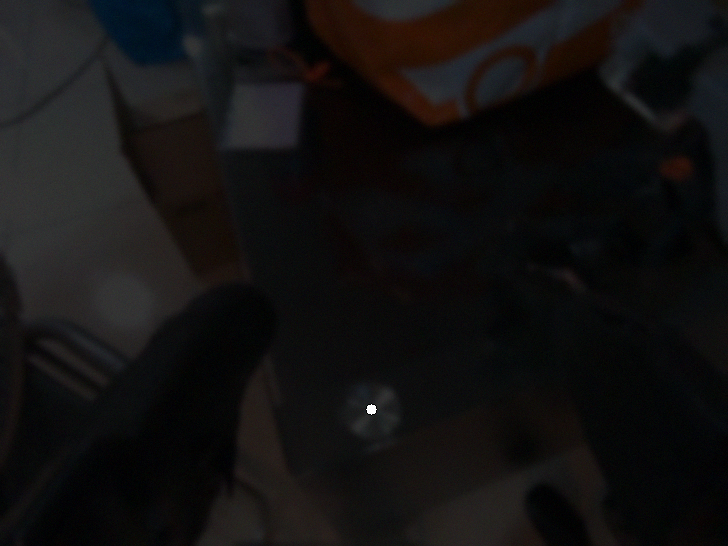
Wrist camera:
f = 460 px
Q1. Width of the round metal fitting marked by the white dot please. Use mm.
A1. The round metal fitting marked by the white dot measures 31 mm across.

